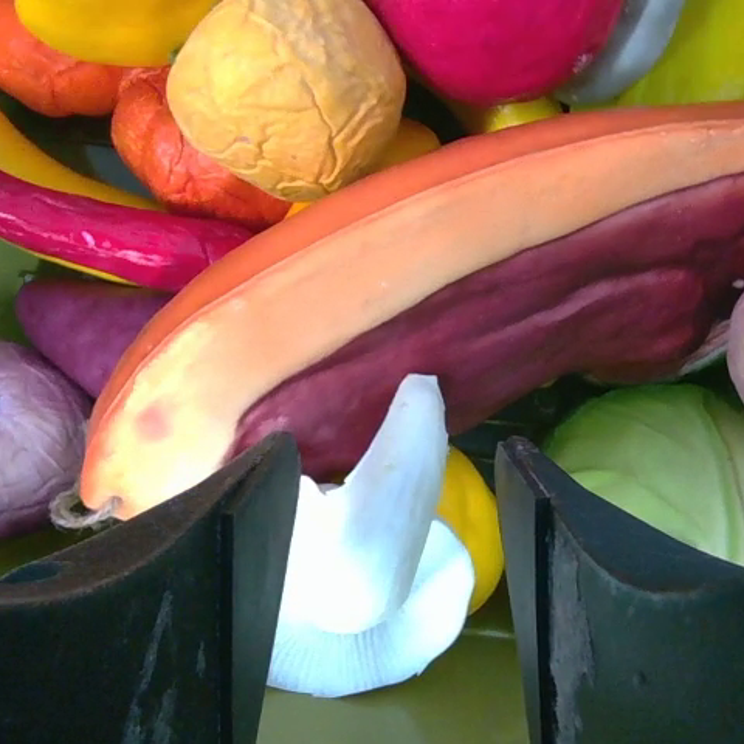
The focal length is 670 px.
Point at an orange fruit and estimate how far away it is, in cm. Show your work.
Pixel: (287, 76)
Opposite edges: (169, 100), (403, 100)
Span in pixels = 403 - 169 = 234 px
True span ≈ 6.1 cm
Distance = focal length * true span / span in pixels = 670 * 6.1 / 234 = 17.5 cm
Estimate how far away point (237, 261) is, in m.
0.171
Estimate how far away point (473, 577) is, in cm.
20.0
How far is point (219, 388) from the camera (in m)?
0.175
